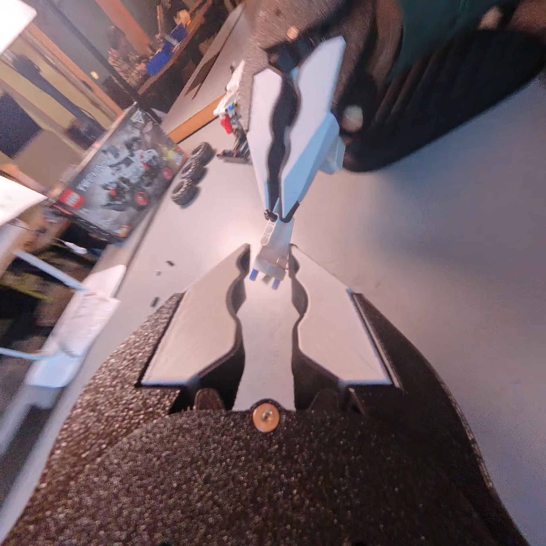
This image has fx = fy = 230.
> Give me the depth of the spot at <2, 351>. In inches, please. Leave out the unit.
14.0
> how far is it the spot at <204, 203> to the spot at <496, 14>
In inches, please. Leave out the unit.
16.1
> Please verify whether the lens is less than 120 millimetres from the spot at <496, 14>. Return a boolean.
False
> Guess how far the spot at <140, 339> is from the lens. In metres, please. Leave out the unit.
0.075
